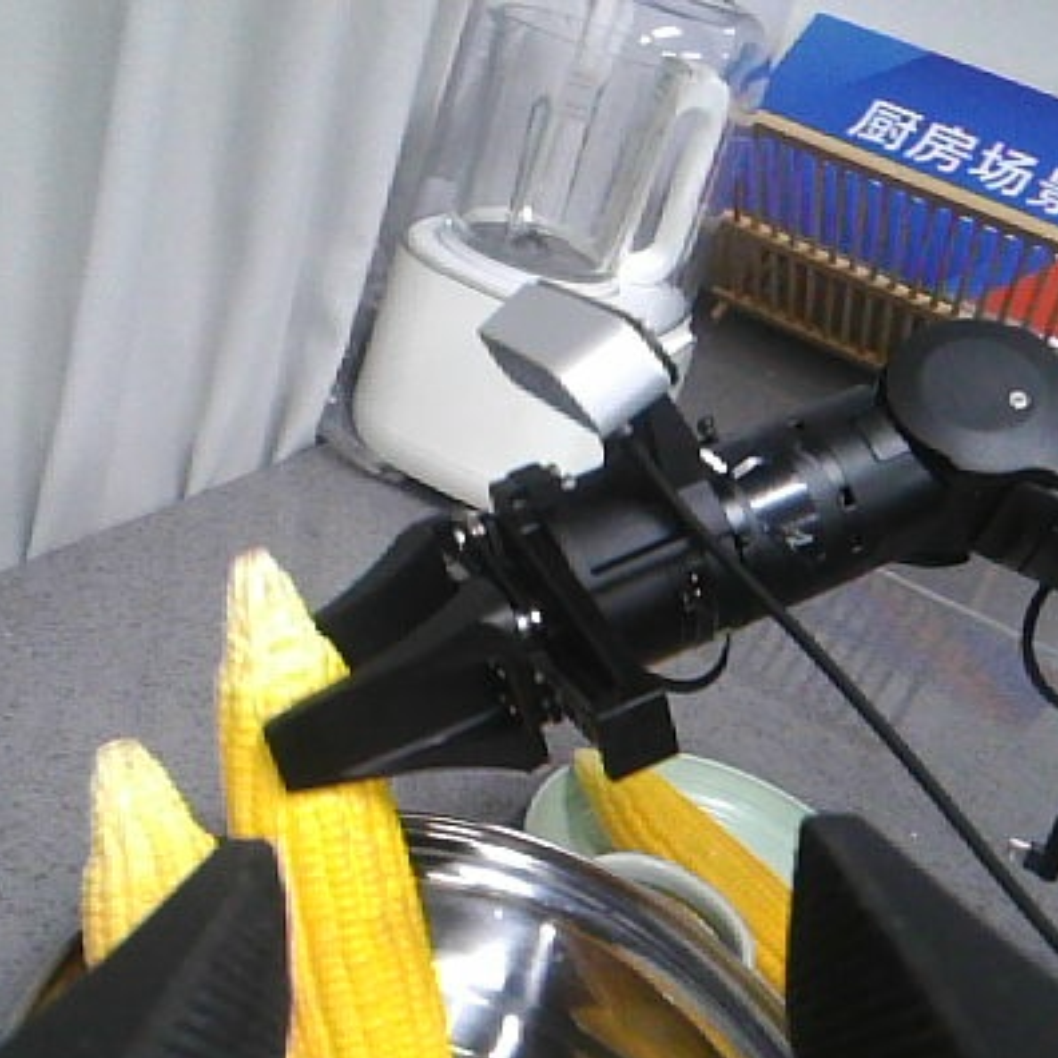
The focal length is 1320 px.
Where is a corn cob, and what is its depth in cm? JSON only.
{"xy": [642, 813], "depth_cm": 63.6}
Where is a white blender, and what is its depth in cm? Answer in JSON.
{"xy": [583, 118], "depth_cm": 86.4}
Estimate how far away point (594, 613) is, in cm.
34.6
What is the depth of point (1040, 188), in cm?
135.8
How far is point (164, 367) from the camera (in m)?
0.790
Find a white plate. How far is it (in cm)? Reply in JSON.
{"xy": [738, 800], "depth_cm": 70.9}
